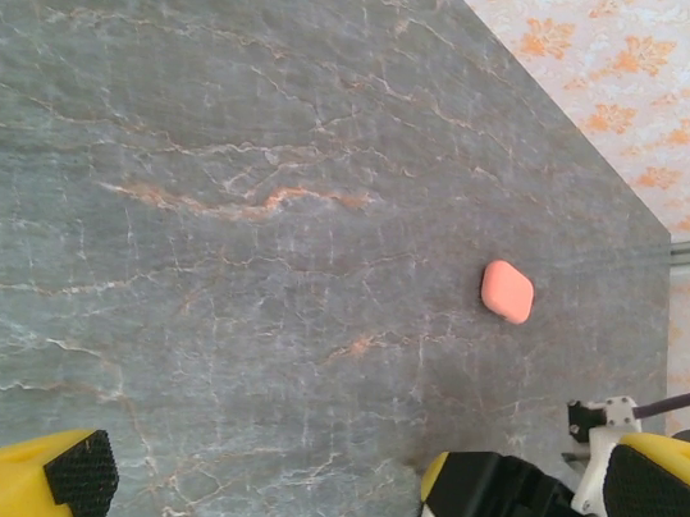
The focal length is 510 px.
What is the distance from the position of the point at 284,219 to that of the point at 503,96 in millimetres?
298

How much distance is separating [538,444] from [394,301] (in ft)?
0.74

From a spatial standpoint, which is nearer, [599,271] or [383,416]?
[383,416]

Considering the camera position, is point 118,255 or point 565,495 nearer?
point 118,255

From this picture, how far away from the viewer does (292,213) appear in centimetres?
32.1

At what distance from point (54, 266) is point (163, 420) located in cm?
9.2

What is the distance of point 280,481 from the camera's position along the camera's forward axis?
0.29 metres

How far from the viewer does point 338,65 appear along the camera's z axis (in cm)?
36.2

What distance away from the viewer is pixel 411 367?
372 mm

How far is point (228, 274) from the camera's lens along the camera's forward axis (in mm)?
288

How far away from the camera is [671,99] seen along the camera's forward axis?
20.64 inches

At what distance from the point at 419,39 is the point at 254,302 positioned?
0.27 metres

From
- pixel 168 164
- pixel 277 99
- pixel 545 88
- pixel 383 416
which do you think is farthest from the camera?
pixel 545 88

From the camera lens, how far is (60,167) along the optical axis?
0.24 meters

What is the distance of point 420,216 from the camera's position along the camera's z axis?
398mm

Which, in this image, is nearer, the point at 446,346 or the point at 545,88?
the point at 446,346

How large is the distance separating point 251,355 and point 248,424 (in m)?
0.04

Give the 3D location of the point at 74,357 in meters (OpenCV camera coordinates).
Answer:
(-0.126, 0.046, 0.234)

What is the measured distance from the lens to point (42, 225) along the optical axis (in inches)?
9.15

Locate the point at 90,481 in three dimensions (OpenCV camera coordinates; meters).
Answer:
(-0.046, 0.040, 0.090)

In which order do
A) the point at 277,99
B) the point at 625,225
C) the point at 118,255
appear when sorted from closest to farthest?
the point at 118,255, the point at 277,99, the point at 625,225

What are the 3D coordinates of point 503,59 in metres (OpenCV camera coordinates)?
(0.160, -0.200, 0.505)

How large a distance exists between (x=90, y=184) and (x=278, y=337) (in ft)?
0.43
